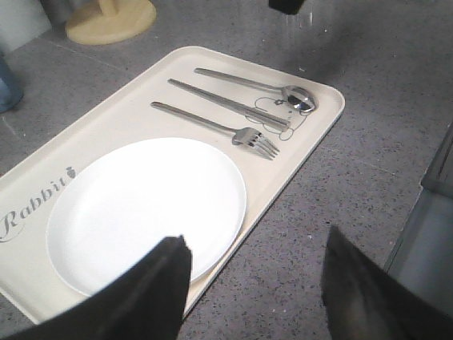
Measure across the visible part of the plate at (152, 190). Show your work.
True size ≈ 18.1 cm
Opposite edges: (47, 227), (245, 200)
Size in pixels = √((245 - 47)² + (227 - 200)²) = 200 px
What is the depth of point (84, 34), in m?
0.62
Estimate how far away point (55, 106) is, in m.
0.52
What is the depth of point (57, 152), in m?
0.45
